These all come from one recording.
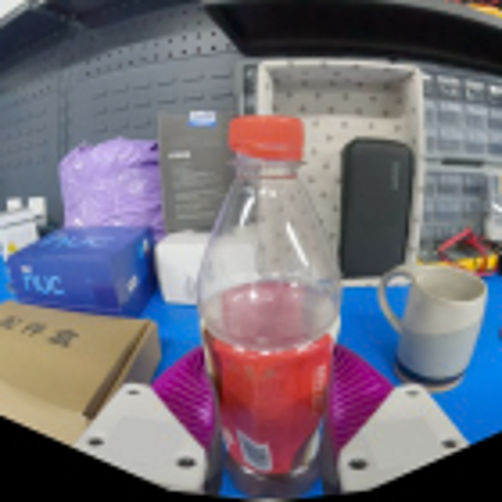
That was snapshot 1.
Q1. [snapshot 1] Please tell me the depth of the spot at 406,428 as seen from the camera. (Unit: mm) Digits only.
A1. 71

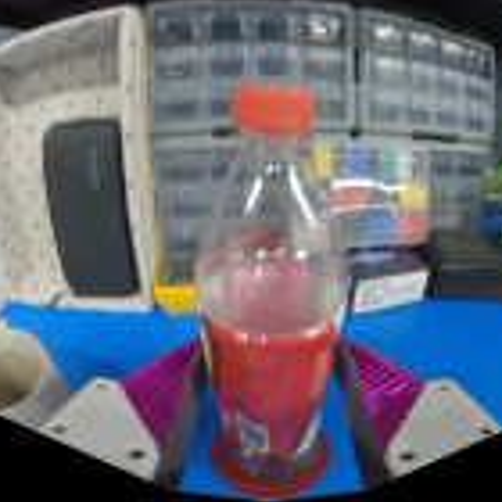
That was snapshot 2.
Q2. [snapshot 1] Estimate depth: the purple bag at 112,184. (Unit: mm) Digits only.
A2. 502

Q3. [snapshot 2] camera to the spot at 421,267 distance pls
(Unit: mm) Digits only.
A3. 345

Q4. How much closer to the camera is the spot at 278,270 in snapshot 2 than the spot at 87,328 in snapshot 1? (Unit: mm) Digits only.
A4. 189

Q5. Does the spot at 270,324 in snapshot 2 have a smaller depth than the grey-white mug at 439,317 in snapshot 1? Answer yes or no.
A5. Yes.

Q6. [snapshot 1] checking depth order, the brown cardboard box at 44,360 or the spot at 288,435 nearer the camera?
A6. spot at 288,435

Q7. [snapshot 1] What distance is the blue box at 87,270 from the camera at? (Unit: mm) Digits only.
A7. 355

